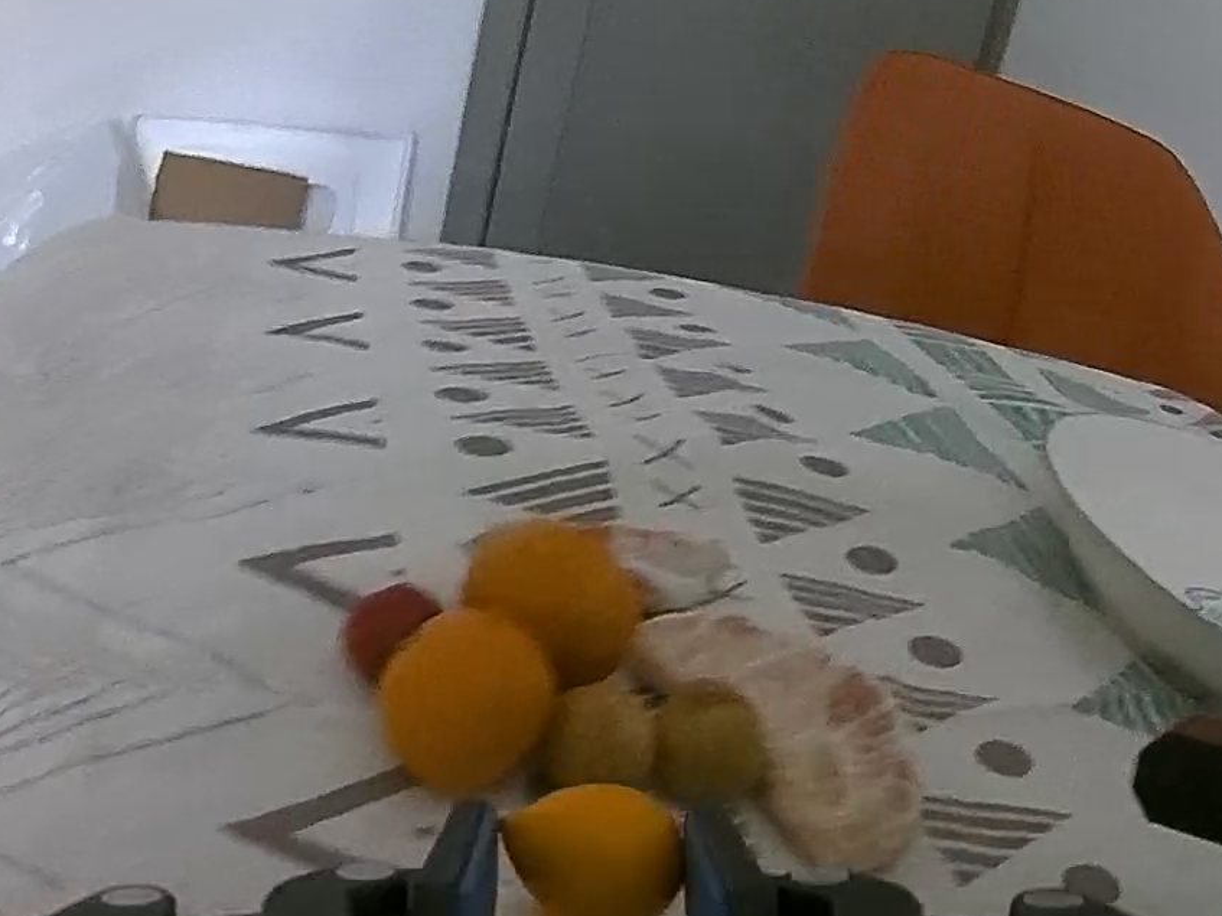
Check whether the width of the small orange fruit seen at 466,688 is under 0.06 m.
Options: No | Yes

Yes

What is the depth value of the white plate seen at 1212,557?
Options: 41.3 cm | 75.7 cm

41.3 cm

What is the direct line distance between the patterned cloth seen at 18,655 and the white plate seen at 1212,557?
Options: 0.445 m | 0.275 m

0.445 m

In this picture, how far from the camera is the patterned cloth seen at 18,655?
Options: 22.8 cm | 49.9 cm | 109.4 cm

22.8 cm

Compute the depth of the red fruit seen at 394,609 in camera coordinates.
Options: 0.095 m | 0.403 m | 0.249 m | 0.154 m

0.249 m

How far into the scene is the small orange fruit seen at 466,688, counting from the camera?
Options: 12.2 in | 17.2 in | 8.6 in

8.6 in

